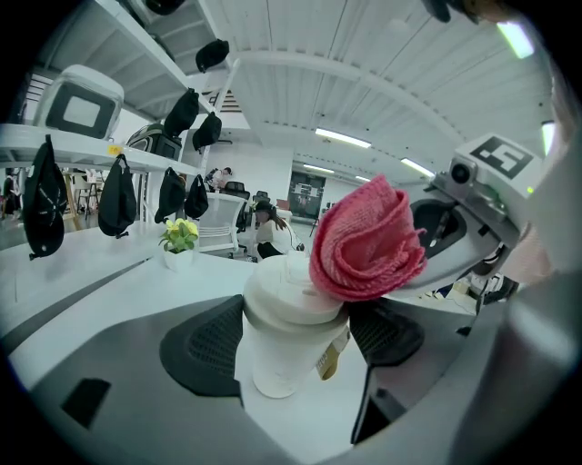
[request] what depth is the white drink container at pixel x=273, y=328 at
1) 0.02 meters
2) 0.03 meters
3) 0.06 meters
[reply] 3
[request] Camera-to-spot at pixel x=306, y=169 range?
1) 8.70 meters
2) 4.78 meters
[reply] 2
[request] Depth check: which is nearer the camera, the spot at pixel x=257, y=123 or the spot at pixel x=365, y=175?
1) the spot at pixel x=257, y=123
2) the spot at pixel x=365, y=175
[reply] 1
